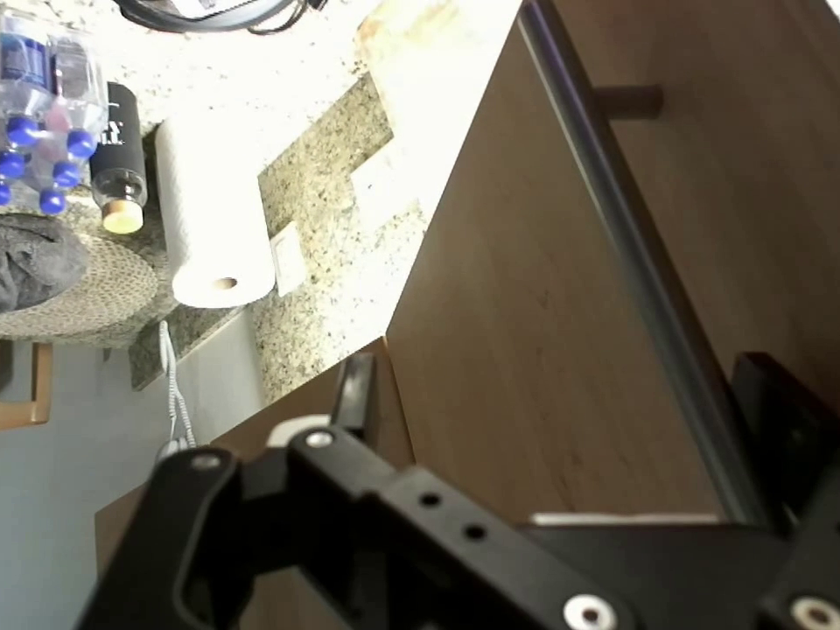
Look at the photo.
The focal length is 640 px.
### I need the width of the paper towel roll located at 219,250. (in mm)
153 mm.

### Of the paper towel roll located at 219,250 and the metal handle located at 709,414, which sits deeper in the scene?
The paper towel roll.

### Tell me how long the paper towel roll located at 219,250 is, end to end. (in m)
0.321 m.

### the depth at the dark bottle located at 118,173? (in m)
0.910 m.

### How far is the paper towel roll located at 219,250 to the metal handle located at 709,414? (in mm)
921 mm.

